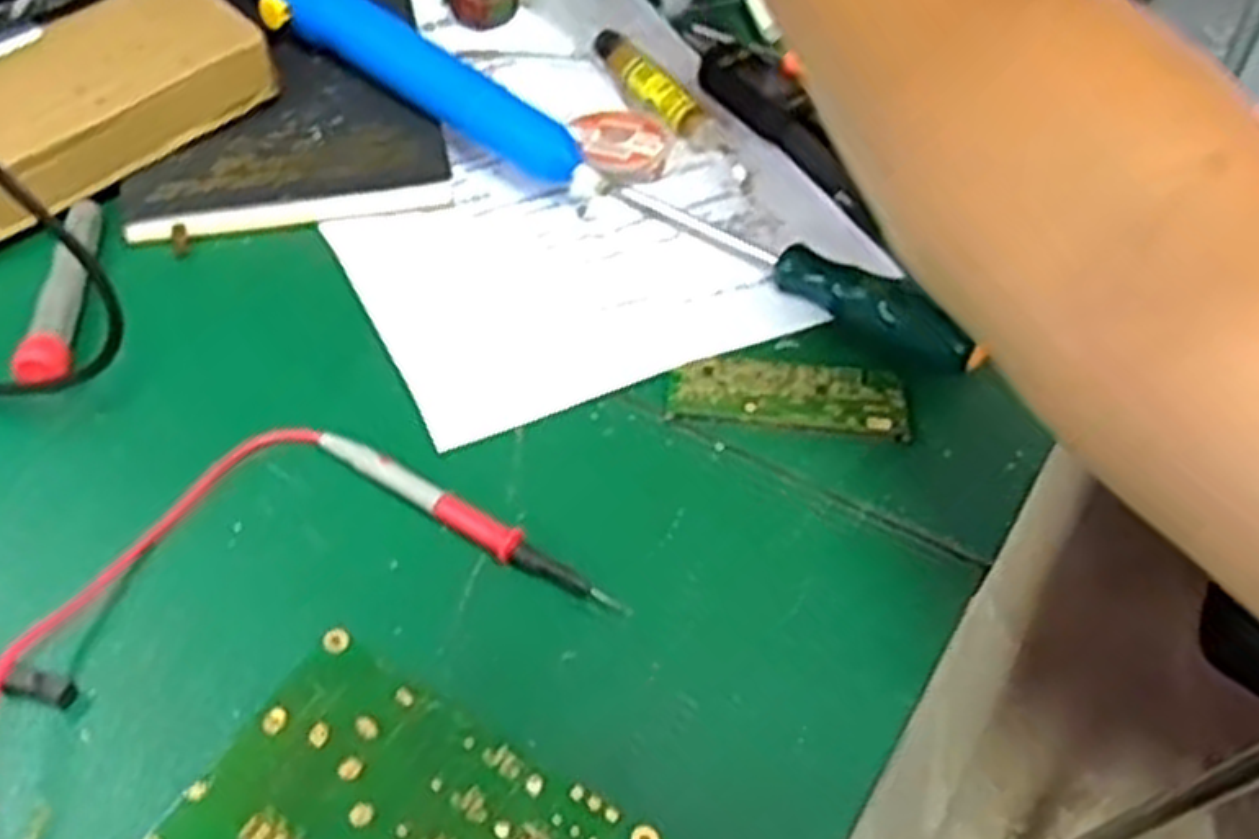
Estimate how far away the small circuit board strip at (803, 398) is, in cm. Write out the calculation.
Opposite edges: (669, 384), (909, 407)
Actual size ~ 9.3 cm
Apparent size = sqrt((909 - 669)**2 + (407 - 384)**2) = 241 px
Focal length ~ 1230 px
Distance = focal length * actual size / apparent size = 1230 * 9.3 / 241 = 47.5 cm
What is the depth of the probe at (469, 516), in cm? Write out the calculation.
Opposite edges: (317, 439), (619, 607)
Actual size ~ 12.3 cm
Apparent size = sqrt((619 - 317)**2 + (607 - 439)**2) = 346 px
Distance = focal length * actual size / apparent size = 1230 * 12.3 / 346 = 43.7 cm
